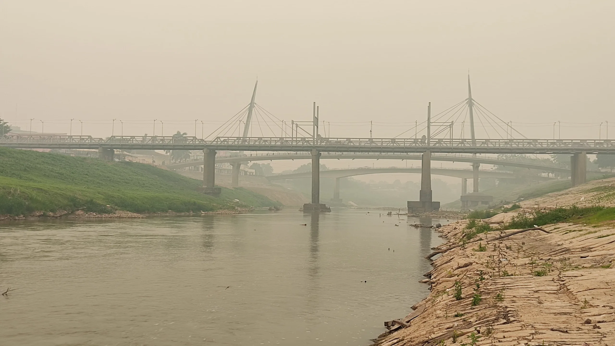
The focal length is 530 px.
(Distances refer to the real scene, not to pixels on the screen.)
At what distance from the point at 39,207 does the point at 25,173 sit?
21.0 m

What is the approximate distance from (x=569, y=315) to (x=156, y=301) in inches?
540

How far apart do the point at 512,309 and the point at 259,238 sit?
33969mm

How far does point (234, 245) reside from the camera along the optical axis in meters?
39.5

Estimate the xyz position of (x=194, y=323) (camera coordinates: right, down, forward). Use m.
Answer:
(-3.48, 4.64, 16.28)

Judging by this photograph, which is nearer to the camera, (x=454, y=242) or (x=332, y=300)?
(x=332, y=300)

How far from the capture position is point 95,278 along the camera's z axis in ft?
77.8

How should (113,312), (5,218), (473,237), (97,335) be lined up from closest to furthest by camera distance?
(97,335)
(113,312)
(473,237)
(5,218)

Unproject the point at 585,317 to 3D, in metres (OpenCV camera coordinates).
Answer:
(5.98, 3.10, 11.39)

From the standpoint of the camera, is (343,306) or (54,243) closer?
(343,306)

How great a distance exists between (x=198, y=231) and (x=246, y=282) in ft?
92.3

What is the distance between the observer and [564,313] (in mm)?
11914

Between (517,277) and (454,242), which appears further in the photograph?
(454,242)

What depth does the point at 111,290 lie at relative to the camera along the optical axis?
21094mm

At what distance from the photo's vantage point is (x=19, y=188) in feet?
192

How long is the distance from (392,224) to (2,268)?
57049mm

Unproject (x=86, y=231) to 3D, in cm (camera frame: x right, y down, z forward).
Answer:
(-1901, 504, 4559)

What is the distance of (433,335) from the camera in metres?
12.1

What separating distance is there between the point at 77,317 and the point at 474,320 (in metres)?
12.1

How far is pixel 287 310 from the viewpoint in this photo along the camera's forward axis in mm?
18328

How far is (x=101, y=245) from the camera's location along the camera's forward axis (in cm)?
3609

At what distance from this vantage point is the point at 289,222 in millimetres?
74500

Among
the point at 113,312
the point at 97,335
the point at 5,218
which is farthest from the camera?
the point at 5,218
